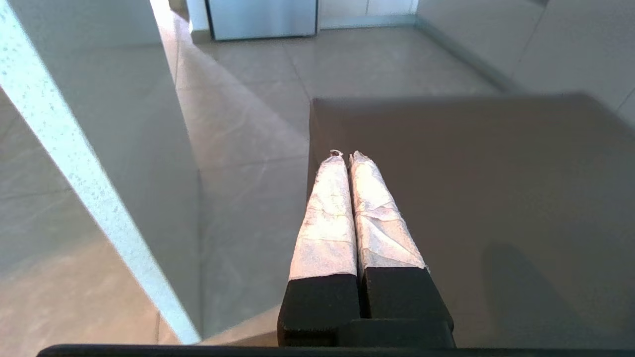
Prompt: Measure the straight-line distance from the spot at (x=301, y=184) to the spot at (x=47, y=168). Give it in cm.
Response: 89.0

Prompt: Any idea how far the spot at (x=183, y=76) is from the spot at (x=446, y=251)? Give it in cm.
Response: 167.5

Prompt: What's the distance from my viewpoint to the spot at (x=446, y=251)? Give it in cm.
Response: 24.6

